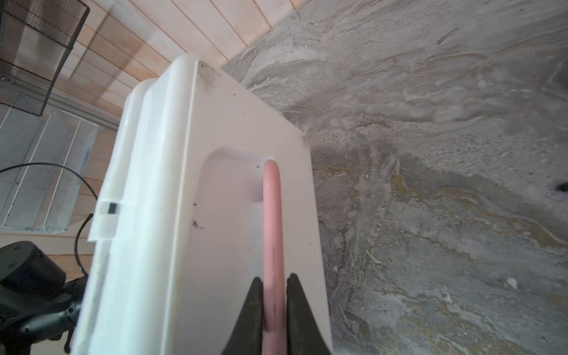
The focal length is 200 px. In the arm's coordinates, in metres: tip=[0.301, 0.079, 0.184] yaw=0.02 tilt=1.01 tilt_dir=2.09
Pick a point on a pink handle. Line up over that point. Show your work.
Pink handle: pixel (275, 307)
Going straight down, the gripper lands at: (359, 268)
Error right in the image ≈ 0.015 m, ignoring height (the point only appears left of the landing spot because of the viewpoint)
Error up in the image ≈ -0.004 m
Image right, in the arm's axes = (cos(yaw), sin(yaw)) = (cos(0.02), sin(0.02)) = (1.000, 0.020)
Image up, in the arm's axes = (-sin(yaw), cos(yaw)) = (-0.020, 1.000)
Move = error right × image right + error up × image up = 0.015 × (1.000, 0.020) + (-0.004) × (-0.020, 1.000) = (0.015, -0.004) m
Target = tip + move = (0.301, 0.079) + (0.015, -0.004) = (0.316, 0.075) m
Length of the move = √(0.015² + (-0.004)²) = 0.016 m
Already lined up (within 0.02 m)? 0.016 < 0.02, so yes
